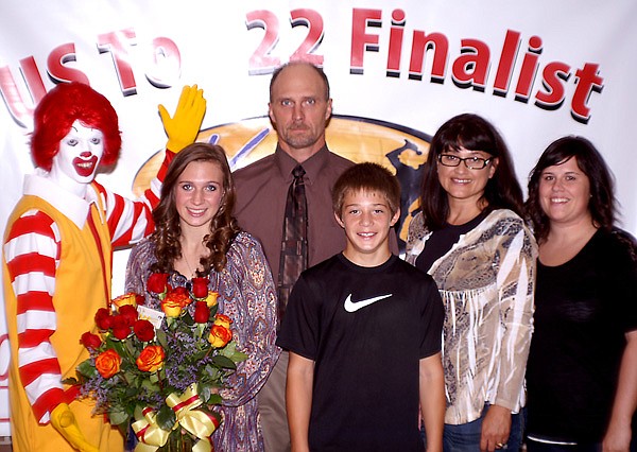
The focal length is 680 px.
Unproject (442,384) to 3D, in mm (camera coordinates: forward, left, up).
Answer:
(2213, -403, -517)

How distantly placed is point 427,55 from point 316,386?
2012 mm

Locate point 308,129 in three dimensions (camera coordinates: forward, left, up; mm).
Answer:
(2934, 44, 415)

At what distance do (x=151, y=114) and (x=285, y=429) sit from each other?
69.2 inches

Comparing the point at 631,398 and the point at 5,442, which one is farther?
the point at 5,442

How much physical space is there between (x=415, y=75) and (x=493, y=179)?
3.90ft

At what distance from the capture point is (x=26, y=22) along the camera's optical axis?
339 centimetres

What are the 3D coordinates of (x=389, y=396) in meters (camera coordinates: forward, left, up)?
(2.15, -0.22, -0.54)

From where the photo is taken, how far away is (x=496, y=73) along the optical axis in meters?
3.54

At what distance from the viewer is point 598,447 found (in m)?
2.33

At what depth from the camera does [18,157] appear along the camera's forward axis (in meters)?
3.50

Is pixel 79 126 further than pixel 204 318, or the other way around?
pixel 79 126

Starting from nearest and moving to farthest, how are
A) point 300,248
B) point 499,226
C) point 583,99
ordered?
point 499,226 → point 300,248 → point 583,99

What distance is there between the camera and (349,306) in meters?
2.17

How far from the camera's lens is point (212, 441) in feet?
7.86

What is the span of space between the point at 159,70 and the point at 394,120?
124 cm

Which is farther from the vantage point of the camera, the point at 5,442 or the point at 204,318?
the point at 5,442

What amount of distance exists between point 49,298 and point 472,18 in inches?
97.6

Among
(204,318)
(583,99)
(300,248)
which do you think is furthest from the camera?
(583,99)

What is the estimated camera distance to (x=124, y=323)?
75.8 inches

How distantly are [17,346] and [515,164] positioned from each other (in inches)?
100

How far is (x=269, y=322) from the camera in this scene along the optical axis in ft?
7.97

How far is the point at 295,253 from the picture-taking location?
9.26 ft
